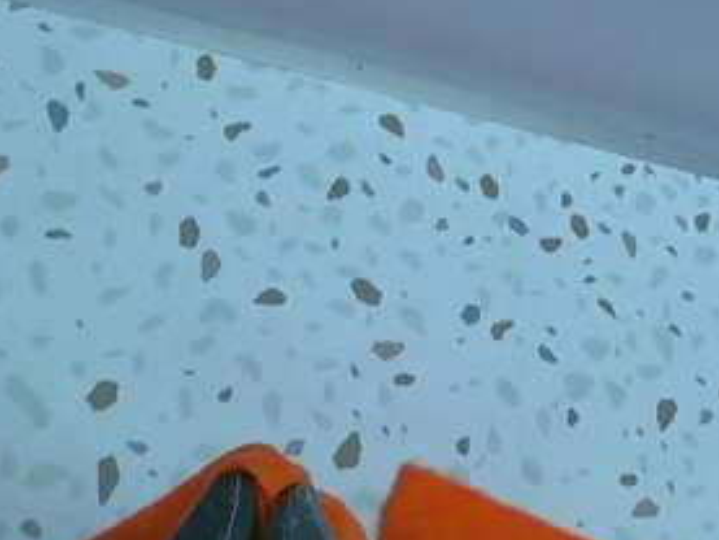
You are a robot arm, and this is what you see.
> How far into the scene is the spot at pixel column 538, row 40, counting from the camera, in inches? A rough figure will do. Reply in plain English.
The spot at pixel column 538, row 40 sits 27 in from the camera.
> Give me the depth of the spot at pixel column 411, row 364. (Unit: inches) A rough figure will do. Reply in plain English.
The distance from the camera to the spot at pixel column 411, row 364 is 24 in.
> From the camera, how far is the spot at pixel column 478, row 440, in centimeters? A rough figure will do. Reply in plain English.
From where the picture was taken, the spot at pixel column 478, row 440 is about 60 cm away.
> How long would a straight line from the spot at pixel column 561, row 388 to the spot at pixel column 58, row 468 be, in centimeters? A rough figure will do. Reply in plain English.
The distance separating the spot at pixel column 561, row 388 and the spot at pixel column 58, row 468 is roughly 31 cm.
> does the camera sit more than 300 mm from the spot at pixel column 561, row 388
Yes.
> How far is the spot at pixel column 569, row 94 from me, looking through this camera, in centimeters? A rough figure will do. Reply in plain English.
The depth of the spot at pixel column 569, row 94 is 74 cm.
